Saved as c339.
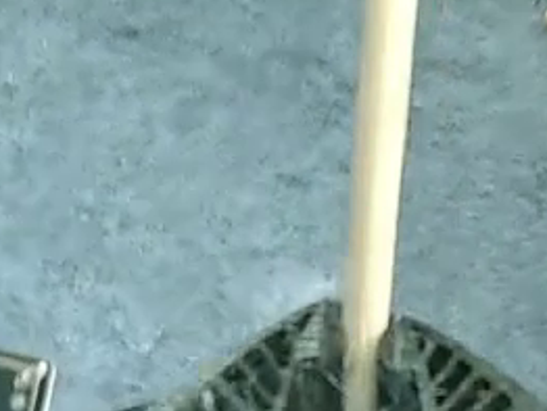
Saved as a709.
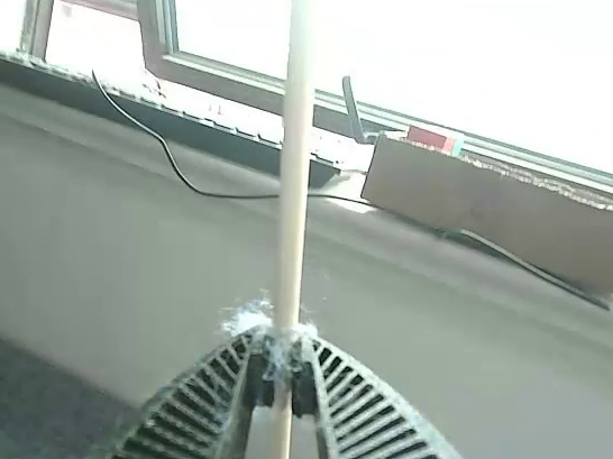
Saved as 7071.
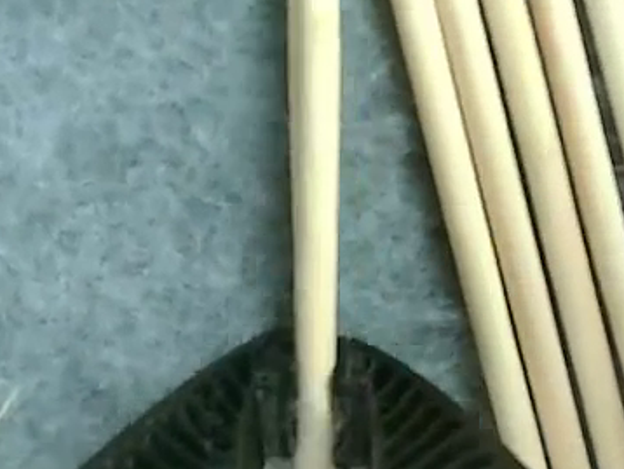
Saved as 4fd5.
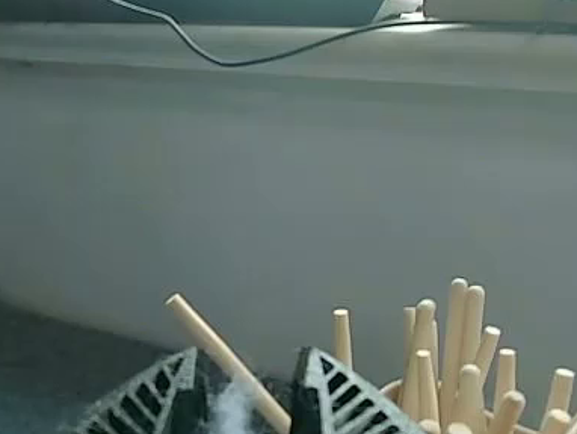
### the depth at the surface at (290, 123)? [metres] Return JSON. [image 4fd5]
{"value_m": 0.456}

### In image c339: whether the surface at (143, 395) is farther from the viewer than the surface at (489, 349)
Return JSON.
{"value": true}

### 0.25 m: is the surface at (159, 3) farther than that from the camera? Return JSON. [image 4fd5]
{"value": true}

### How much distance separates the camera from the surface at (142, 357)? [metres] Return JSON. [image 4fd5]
{"value_m": 0.556}

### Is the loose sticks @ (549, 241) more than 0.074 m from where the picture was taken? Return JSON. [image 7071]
{"value": true}

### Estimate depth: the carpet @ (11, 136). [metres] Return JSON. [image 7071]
{"value_m": 0.113}

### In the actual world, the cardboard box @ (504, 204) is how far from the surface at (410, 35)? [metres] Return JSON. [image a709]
{"value_m": 0.451}

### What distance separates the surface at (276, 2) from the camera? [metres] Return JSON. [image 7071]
{"value_m": 0.111}

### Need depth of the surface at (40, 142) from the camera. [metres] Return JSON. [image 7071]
{"value_m": 0.113}

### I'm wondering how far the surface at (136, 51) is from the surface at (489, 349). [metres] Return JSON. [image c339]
{"value_m": 0.190}

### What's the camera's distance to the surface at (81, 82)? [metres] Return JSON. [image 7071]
{"value_m": 0.112}

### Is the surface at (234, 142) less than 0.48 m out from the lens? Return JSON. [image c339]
{"value": true}

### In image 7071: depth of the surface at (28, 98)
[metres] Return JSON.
{"value_m": 0.112}

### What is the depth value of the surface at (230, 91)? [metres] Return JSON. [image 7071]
{"value_m": 0.113}

